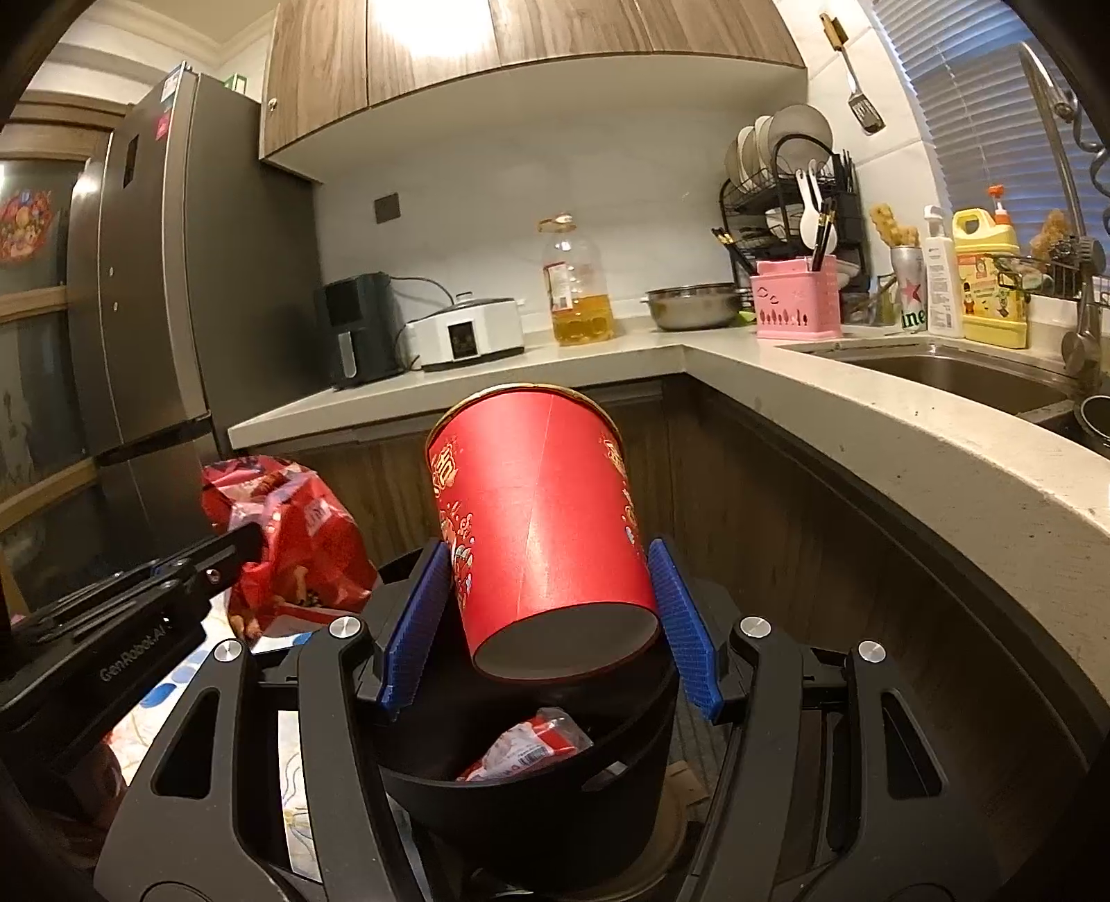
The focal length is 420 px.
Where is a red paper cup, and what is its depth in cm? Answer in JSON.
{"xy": [542, 514], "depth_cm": 11.0}
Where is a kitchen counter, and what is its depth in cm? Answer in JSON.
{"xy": [902, 445], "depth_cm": 16.9}
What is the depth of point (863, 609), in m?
0.244
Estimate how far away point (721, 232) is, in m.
0.657
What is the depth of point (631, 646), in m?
0.112
